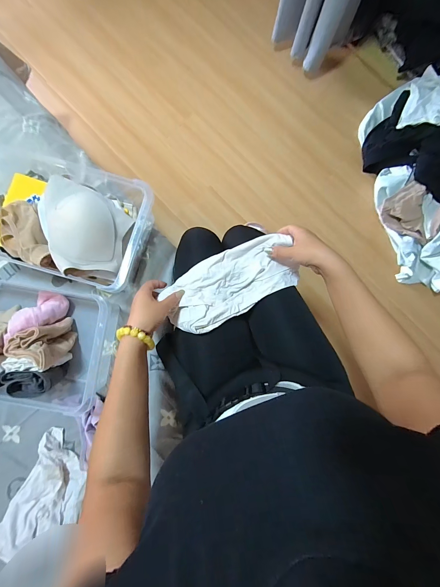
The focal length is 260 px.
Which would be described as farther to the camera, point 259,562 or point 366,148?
point 366,148

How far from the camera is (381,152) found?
1.076 meters

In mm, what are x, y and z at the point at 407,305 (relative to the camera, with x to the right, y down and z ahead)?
(767, 51, 1056)

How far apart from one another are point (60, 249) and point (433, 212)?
1.245 meters

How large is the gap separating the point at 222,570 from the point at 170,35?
69.72 inches

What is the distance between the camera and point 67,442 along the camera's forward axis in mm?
563

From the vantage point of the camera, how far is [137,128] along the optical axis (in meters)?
1.131

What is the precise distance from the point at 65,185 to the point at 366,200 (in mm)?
1100

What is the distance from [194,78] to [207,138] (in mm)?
302

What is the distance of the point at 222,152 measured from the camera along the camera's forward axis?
3.683 feet

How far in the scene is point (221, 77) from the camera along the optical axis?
118.1 centimetres

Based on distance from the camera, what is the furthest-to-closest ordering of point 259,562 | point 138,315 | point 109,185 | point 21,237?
point 109,185 > point 21,237 > point 138,315 > point 259,562

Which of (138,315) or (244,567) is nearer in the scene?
(244,567)

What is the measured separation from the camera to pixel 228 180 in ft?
3.628

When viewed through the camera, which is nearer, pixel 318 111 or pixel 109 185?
pixel 109 185

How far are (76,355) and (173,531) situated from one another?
507mm

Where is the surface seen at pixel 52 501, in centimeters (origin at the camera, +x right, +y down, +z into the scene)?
(-37.0, 45.9, 54.1)

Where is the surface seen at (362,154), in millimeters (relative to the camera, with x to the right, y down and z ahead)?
(607, -593, 1122)

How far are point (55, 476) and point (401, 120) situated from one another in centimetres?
166.1

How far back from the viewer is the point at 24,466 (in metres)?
0.558

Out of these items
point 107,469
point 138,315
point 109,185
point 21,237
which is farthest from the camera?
point 109,185

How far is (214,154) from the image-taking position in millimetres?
1118

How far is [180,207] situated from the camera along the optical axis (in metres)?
1.068
